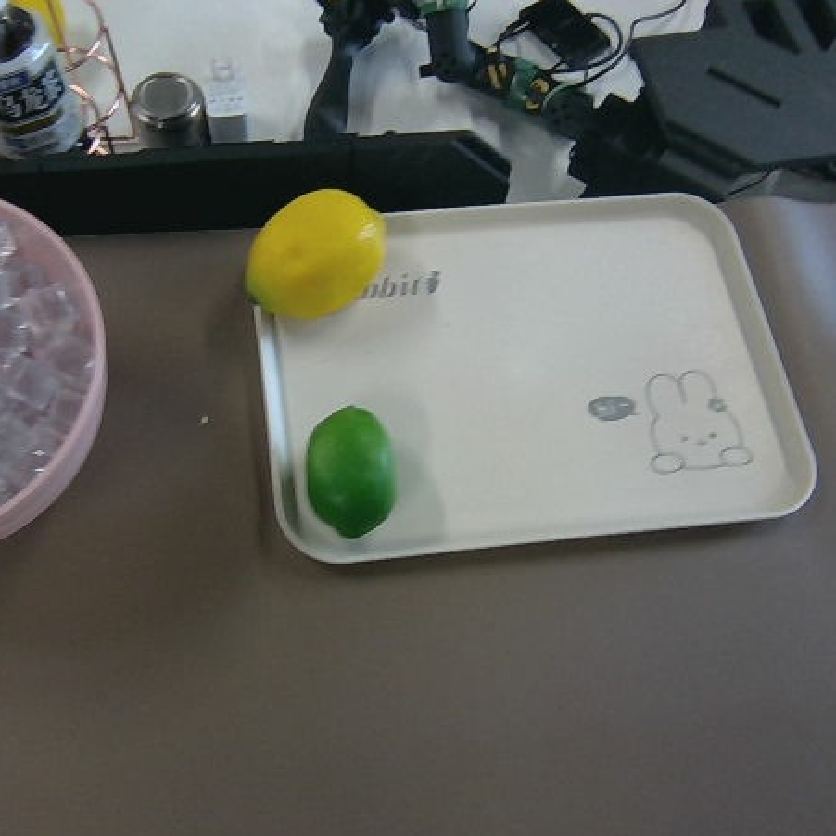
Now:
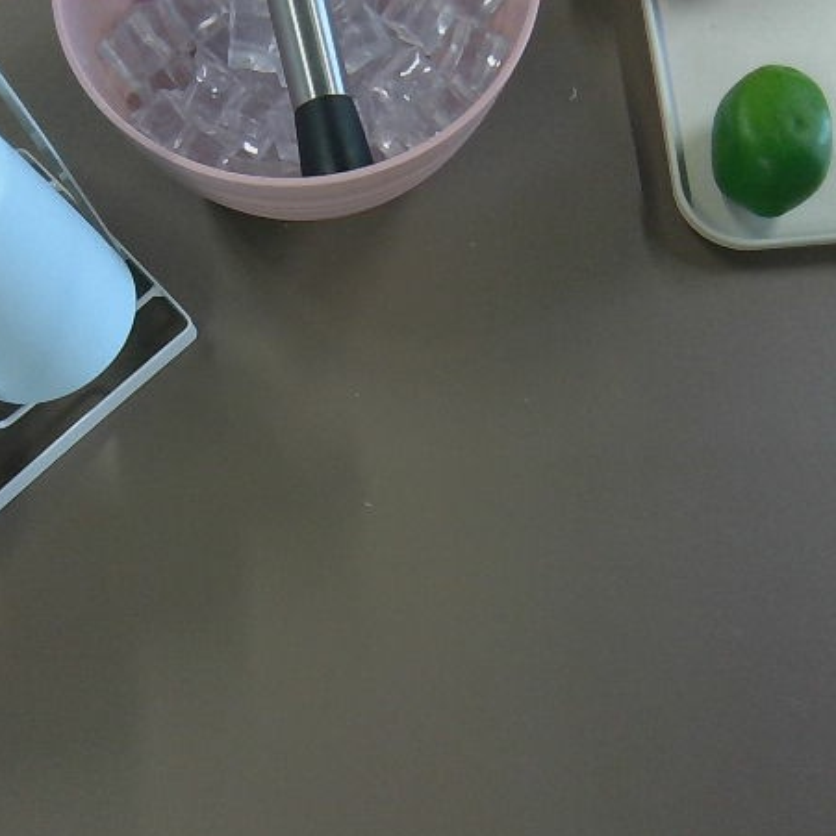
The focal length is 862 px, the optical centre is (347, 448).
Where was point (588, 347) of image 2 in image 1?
[199, 658]
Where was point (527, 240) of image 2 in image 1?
[152, 556]
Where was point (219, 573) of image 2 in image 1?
out of view
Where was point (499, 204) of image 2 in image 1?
[129, 524]
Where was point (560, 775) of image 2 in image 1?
out of view
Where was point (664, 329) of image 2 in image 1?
[269, 637]
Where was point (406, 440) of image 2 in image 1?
[23, 756]
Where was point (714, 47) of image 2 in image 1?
[327, 378]
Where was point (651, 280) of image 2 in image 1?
[260, 592]
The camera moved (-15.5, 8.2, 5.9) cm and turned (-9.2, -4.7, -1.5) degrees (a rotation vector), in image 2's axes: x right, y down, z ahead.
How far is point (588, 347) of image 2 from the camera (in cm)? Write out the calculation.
Match in image 1: (199, 658)
Lens distortion: small
Corrected for the turn = (199, 658) rotated by (9.2, 4.7, 1.5) degrees = (270, 511)
Disparity in x = 270 - 588 = -318 px
Pixels from centre = 270 - 347 = -77 px
Depth = (focal length · move right - pixels from centre · move ahead) / disparity = (862 · (-15.5) - (-77) · 5.9) / (-318) = (-13361 - (-454.3)) / (-318) = -12906.7 / (-318) = 40.6 cm
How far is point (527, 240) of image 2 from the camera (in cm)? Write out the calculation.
Match in image 1: (152, 556)
Lens distortion: small
Corrected for the turn = (152, 556) rotated by (9.2, 4.7, 1.5) degrees = (225, 412)
Disparity in x = 225 - 527 = -302 px
Pixels from centre = 225 - 347 = -122 px
Depth = (focal length · move right - pixels from centre · move ahead) / disparity = (862 · (-15.5) - (-122) · 5.9) / (-302) = (-13361 - (-719.8)) / (-302) = -12641.2 / (-302) = 41.9 cm
